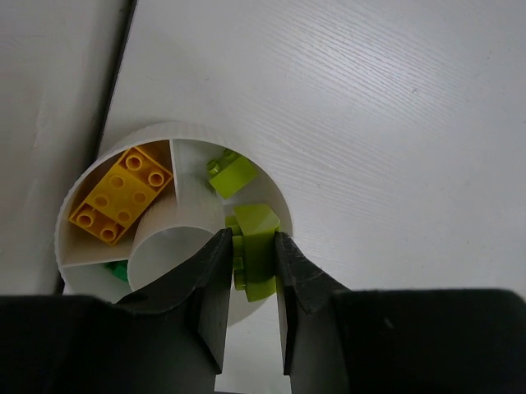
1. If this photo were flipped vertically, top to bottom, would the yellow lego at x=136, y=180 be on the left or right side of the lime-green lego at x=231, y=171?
left
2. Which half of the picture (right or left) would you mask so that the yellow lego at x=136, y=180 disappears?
left
